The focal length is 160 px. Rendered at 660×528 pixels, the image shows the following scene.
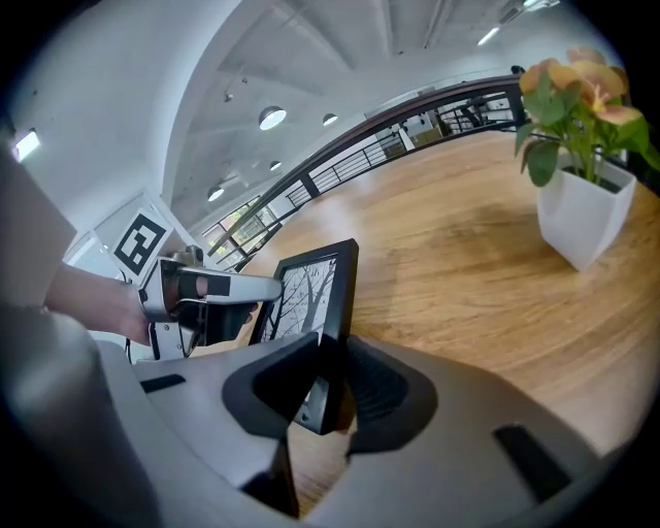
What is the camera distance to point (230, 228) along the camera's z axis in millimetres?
1486

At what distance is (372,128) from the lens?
0.610 m

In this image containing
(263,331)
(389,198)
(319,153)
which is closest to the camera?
(263,331)

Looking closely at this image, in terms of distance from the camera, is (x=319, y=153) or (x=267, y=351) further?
(x=319, y=153)

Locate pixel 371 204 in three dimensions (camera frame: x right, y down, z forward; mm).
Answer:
(85, -120, 324)

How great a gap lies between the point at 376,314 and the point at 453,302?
0.061 meters

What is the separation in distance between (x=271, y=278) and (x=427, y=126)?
652.7cm

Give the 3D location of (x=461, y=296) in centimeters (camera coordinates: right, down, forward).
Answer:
(9.6, 2.8, 9.5)

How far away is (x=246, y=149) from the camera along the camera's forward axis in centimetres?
359.2

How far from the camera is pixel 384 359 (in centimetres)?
7.0

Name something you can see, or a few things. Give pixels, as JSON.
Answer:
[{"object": "white pot", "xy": [584, 211]}]

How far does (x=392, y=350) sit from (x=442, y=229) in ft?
0.486

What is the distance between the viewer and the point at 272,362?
6.5cm

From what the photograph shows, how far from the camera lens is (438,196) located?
0.688 ft

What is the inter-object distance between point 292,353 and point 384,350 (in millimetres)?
52

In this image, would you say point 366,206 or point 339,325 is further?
point 366,206

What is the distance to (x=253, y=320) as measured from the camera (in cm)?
22.2

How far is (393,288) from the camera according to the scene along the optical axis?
5.43 inches
